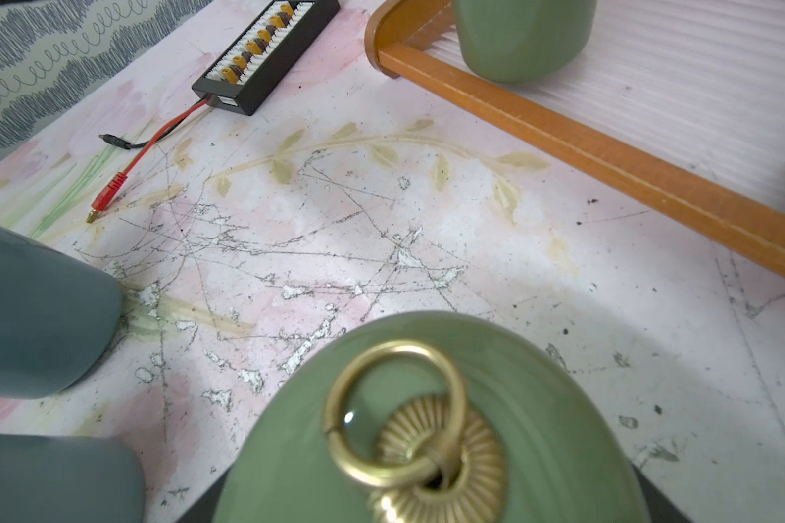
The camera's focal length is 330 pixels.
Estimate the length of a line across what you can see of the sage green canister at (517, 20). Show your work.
Physical size ≈ 6.9 cm
Endpoints: (455, 20), (592, 20)
Apparent size = 592 − 455 = 137 px
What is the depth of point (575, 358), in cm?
13.6
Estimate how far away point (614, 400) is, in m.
0.127
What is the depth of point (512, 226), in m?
0.171
